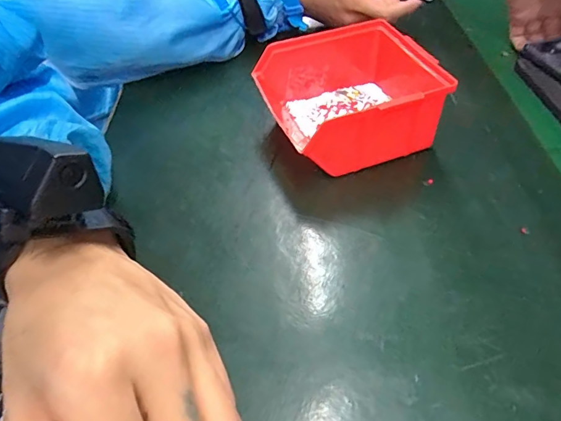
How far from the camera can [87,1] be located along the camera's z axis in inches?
15.37

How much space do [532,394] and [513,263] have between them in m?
0.087

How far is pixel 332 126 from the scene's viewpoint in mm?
297

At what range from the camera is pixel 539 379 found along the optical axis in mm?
238

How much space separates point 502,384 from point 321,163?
188mm

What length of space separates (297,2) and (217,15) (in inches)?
3.73

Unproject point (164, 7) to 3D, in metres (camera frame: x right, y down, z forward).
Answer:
(-0.109, -0.192, 0.398)

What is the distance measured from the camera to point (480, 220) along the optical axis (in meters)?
0.310

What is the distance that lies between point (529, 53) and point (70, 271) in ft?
1.618

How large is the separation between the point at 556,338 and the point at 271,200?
0.690 feet

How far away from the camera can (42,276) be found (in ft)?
0.654

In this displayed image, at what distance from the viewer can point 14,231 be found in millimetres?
199

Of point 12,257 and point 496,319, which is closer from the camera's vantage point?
point 12,257

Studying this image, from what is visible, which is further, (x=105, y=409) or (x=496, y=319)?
(x=496, y=319)

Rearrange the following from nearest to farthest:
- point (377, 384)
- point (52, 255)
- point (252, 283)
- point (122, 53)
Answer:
point (52, 255) < point (377, 384) < point (252, 283) < point (122, 53)

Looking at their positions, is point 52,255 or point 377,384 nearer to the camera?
point 52,255

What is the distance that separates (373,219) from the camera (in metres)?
0.315

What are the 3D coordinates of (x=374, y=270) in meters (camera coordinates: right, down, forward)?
(0.065, 0.040, 0.289)

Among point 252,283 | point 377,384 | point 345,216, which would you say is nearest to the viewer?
point 377,384

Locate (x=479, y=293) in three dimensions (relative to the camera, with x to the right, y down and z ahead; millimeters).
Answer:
(130, 54, 273)

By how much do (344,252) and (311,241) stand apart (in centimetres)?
2.5

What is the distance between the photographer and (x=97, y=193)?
204 millimetres

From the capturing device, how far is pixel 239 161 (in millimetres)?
363
